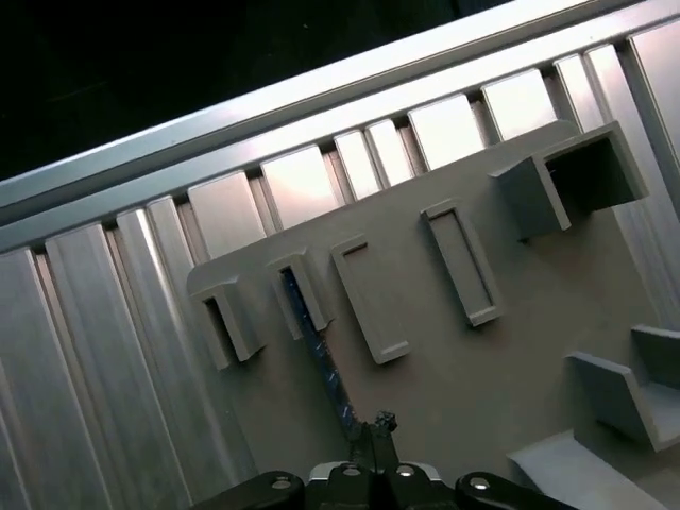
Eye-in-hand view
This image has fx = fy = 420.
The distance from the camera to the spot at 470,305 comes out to 7.6 in.
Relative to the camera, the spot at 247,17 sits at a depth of 41.2 in.
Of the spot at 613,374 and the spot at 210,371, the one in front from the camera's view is the spot at 613,374.
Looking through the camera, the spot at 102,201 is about 8.4 in away.
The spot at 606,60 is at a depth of 8.3 in.
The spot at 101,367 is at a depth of 8.3 in.
